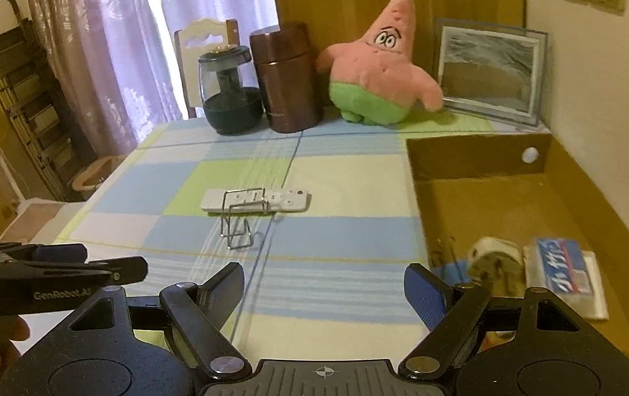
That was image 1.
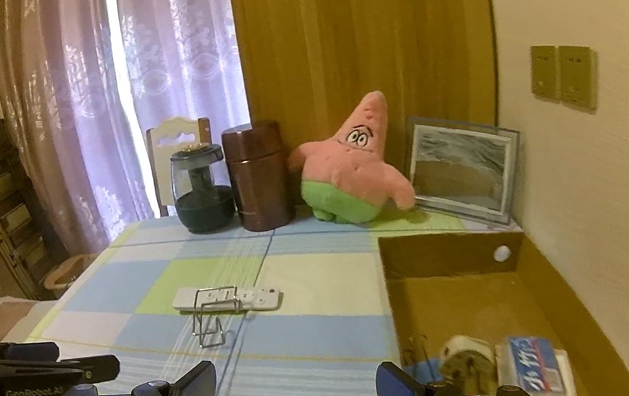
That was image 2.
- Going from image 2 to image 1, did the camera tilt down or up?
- Down.
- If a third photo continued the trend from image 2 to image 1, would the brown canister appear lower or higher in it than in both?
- Higher.
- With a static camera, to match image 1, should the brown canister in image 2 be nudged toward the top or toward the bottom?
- Toward the top.
